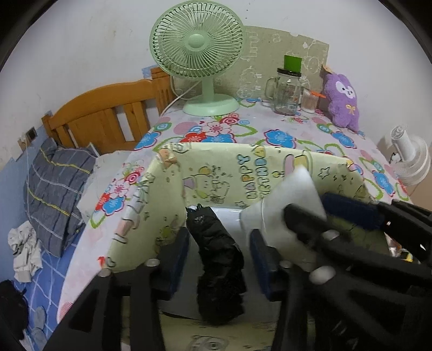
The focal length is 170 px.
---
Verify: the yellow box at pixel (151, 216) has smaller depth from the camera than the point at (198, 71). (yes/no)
Yes.
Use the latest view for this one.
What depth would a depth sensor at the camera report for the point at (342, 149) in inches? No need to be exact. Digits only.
12
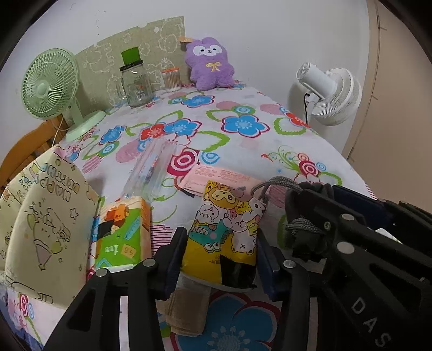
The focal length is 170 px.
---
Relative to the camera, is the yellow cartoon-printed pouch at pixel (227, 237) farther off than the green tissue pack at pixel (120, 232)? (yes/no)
No.
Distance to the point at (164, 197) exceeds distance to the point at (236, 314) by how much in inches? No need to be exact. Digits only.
3
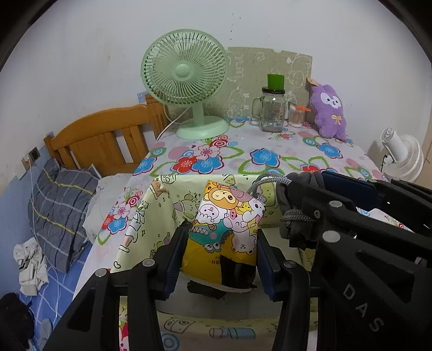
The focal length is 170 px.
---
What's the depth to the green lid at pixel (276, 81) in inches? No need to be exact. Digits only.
15
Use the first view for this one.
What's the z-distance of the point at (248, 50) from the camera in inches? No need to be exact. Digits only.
16
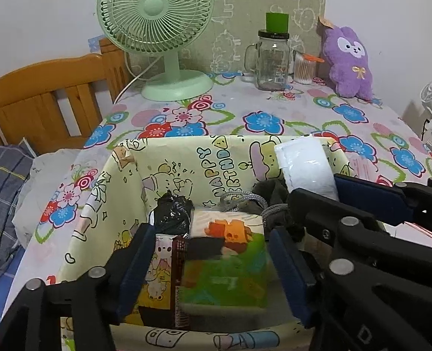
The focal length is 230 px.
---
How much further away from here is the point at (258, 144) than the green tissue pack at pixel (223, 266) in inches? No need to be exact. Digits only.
2
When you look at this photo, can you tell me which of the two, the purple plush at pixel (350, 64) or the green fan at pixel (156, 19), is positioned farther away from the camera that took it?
purple plush
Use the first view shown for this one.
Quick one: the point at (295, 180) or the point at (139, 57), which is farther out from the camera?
point at (139, 57)
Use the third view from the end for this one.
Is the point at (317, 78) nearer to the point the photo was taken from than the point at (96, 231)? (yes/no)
No.
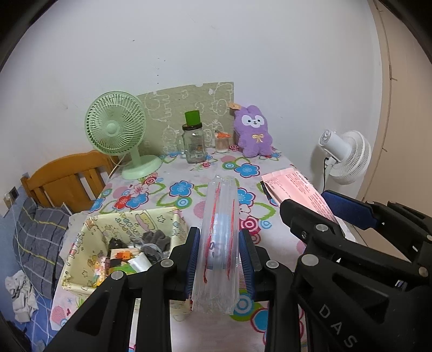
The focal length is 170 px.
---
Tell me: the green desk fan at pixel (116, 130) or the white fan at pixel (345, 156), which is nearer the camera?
green desk fan
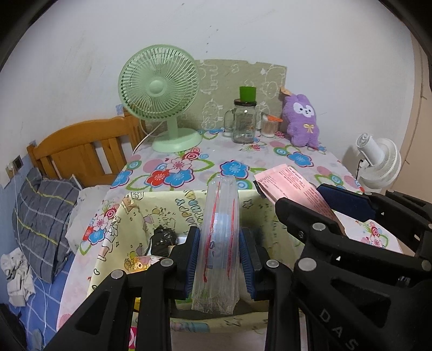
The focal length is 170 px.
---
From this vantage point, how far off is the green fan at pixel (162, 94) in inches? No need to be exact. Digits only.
13
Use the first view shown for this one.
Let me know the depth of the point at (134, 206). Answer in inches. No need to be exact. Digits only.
4
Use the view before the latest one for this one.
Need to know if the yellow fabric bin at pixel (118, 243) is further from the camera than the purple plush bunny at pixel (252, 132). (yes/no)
No.
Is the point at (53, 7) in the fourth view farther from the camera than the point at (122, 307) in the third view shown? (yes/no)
Yes.
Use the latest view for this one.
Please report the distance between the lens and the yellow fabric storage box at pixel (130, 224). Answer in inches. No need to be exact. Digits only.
7
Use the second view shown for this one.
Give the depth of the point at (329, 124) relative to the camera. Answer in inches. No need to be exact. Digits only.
21
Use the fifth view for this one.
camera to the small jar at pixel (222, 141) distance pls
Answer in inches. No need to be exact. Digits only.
25
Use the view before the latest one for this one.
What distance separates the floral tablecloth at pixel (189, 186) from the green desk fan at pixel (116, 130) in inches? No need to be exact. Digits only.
11
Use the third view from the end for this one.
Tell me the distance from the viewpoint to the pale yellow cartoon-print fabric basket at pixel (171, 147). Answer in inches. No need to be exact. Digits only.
7
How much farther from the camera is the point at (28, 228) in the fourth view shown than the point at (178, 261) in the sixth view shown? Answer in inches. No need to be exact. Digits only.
10
